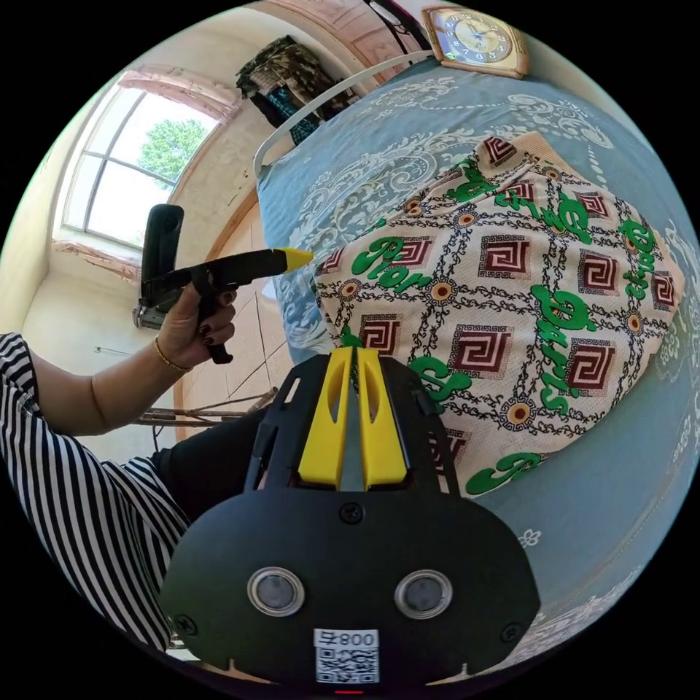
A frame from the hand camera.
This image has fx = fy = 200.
* **depth reading for pixel 296,287:** 31 centimeters
* **estimated 3D distance, pixel 227,232 to pixel 485,402:** 368 centimeters
* **pixel 296,287 → pixel 511,286 length:** 29 centimeters
* **pixel 511,286 z-depth:** 14 centimeters
* **Euclidean pixel 428,345–pixel 211,205:** 353 centimeters
* **pixel 211,205 depth (from camera):** 202 centimeters
